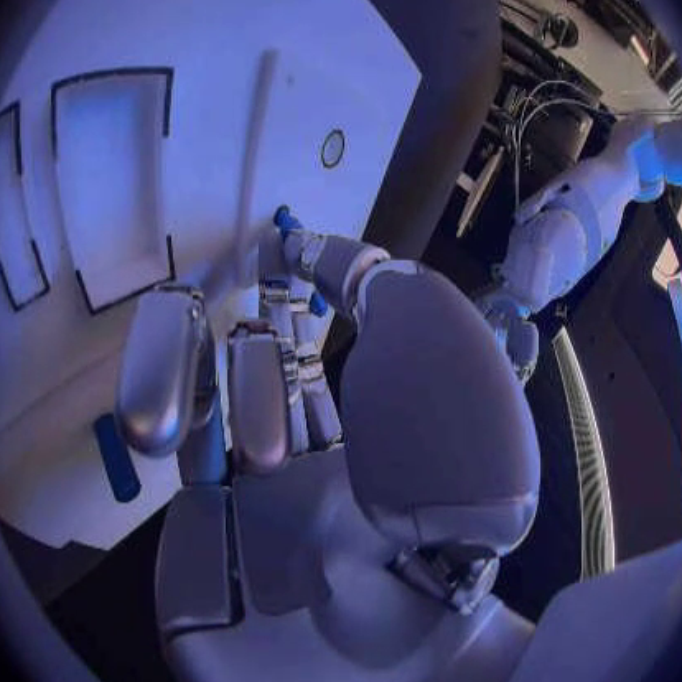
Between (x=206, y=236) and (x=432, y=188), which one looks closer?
(x=206, y=236)

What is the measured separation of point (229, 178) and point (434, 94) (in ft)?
0.772

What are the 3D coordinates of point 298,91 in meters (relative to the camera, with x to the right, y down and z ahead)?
(-0.022, -0.101, 0.082)

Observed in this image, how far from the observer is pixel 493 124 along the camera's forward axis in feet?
2.900

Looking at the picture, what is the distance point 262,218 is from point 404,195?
0.221m

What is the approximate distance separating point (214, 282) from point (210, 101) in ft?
0.262

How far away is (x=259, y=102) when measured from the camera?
2.87 inches

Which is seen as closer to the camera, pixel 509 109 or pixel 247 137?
pixel 247 137

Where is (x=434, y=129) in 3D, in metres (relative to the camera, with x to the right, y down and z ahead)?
(0.121, -0.217, 0.216)

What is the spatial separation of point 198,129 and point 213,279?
0.225 feet

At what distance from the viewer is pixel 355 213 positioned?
19.5cm

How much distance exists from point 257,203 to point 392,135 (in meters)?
0.143

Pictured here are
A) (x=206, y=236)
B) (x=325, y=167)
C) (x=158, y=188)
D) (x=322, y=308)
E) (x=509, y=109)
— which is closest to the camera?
(x=158, y=188)

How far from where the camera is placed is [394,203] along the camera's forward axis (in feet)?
0.838

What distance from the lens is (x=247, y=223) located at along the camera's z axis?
0.111 meters

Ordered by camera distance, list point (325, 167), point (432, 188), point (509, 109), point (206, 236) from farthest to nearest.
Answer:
1. point (509, 109)
2. point (432, 188)
3. point (325, 167)
4. point (206, 236)

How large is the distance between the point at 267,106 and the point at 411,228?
34.1 cm

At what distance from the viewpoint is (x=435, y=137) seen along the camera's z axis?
0.233m

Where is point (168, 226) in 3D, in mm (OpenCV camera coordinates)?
(-78, -39, 76)

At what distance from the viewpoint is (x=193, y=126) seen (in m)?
0.059

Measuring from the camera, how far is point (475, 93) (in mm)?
237

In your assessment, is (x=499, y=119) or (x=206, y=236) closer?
(x=206, y=236)

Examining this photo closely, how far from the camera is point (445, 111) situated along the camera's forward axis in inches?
8.18
